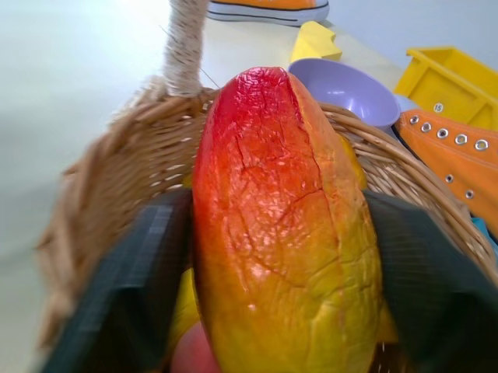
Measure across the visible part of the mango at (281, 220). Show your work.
Physical span ≈ 4.5 cm
Edges: (194, 220), (370, 220)
Span in the image = 370 - 194 = 176 px
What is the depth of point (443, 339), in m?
0.061
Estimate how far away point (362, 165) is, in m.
0.204
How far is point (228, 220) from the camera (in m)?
0.074
